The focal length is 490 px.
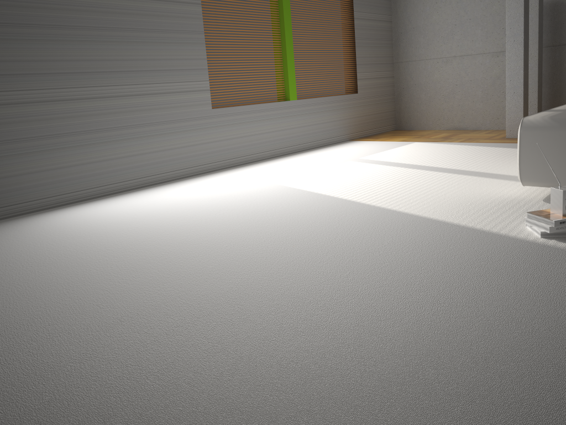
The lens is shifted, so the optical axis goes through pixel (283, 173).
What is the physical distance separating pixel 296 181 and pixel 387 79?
4.10 m

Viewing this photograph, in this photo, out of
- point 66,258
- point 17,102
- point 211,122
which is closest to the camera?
point 66,258

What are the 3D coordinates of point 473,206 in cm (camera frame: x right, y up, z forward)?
(119, -21, 306)

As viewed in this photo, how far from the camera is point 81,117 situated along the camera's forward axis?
13.6 feet

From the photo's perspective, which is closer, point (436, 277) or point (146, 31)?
point (436, 277)

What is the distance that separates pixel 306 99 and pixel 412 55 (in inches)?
93.3

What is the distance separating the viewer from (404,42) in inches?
305

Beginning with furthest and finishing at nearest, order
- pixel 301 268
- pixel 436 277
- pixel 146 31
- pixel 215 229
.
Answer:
pixel 146 31 → pixel 215 229 → pixel 301 268 → pixel 436 277

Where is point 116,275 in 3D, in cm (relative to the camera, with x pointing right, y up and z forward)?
(-80, -49, 234)

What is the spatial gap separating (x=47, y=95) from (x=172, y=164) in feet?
4.37

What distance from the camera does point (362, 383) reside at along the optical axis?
135 centimetres

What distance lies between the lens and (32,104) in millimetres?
3852

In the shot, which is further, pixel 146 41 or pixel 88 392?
pixel 146 41

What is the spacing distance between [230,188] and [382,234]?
188cm

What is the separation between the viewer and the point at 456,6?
7.11 metres

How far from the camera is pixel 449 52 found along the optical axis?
7293 millimetres

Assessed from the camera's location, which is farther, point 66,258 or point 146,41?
point 146,41

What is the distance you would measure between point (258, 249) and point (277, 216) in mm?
645

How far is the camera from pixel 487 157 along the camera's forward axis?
189 inches

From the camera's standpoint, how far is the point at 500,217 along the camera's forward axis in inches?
110

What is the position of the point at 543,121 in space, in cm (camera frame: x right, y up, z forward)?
(160, 32, 300)

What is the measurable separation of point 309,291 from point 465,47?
6.18m

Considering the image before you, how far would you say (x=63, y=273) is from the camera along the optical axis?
243cm
